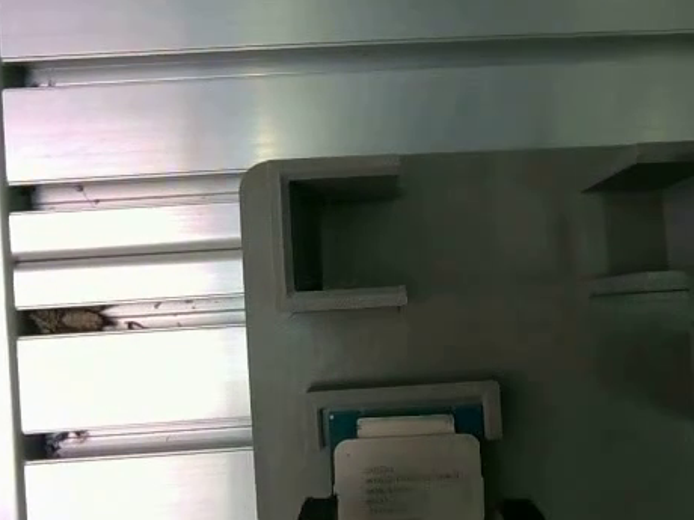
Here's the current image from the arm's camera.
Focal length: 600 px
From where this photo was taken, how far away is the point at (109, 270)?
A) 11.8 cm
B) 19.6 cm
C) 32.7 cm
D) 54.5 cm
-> B
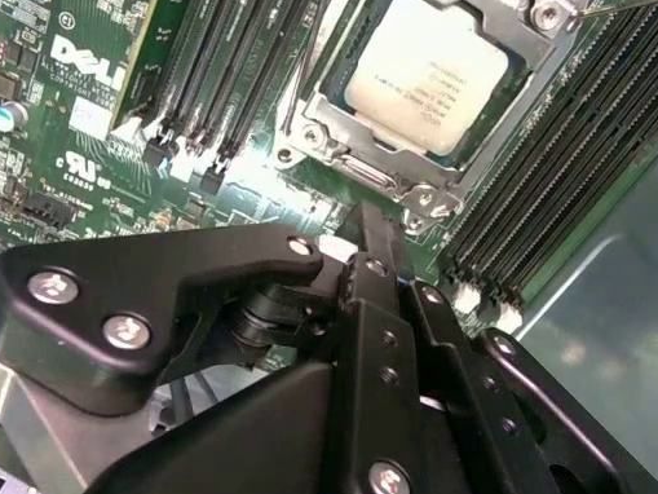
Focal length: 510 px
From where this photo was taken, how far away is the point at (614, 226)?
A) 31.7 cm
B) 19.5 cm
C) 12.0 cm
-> B
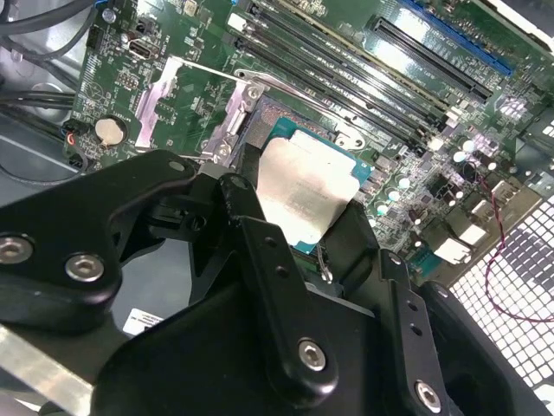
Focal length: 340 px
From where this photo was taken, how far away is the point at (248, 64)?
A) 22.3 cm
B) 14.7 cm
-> A
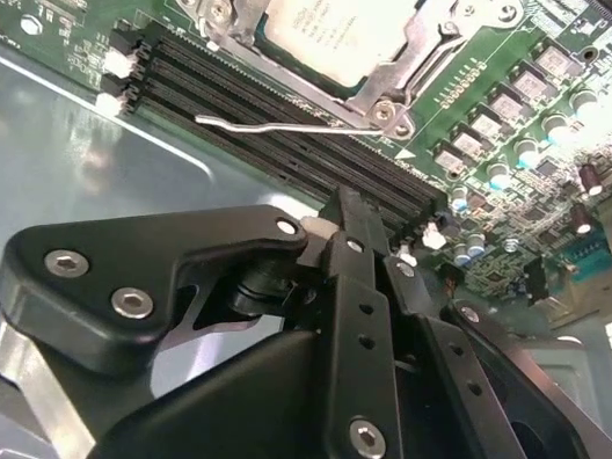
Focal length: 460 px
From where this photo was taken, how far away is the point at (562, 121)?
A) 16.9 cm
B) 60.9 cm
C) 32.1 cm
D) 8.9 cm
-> A
